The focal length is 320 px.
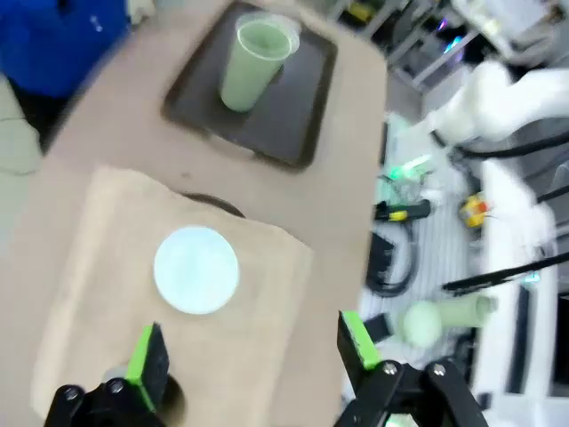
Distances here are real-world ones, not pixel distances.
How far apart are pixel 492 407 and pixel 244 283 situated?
86.6 centimetres

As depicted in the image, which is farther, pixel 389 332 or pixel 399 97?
pixel 399 97

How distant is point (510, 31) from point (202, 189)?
90.43 inches

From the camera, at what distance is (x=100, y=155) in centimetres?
46.2

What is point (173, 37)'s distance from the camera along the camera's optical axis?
566 mm

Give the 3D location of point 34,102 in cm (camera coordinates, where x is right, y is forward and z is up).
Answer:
(-51.2, 50.9, 24.9)

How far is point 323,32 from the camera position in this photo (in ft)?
2.415

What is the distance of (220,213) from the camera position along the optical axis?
488mm

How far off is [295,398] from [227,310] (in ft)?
0.619

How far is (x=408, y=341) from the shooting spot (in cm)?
70.4

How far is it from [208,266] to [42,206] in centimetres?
28.4

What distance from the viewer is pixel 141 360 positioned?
11.9 cm

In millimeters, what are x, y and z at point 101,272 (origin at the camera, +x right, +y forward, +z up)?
(-252, 413, -74)

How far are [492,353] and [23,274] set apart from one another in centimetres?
116.3

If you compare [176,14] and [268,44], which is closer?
[268,44]

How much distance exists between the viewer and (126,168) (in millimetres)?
474

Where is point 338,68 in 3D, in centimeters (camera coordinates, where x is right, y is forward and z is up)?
(14.8, 71.2, 37.0)

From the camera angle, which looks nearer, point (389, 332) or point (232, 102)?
point (232, 102)

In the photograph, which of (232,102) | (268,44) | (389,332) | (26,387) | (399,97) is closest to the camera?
(26,387)

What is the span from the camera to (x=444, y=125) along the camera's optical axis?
2.362ft

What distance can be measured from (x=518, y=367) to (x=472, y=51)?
231.8cm

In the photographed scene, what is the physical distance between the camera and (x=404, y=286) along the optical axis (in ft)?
2.538

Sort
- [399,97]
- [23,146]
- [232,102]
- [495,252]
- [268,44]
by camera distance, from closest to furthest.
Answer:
1. [268,44]
2. [232,102]
3. [495,252]
4. [23,146]
5. [399,97]
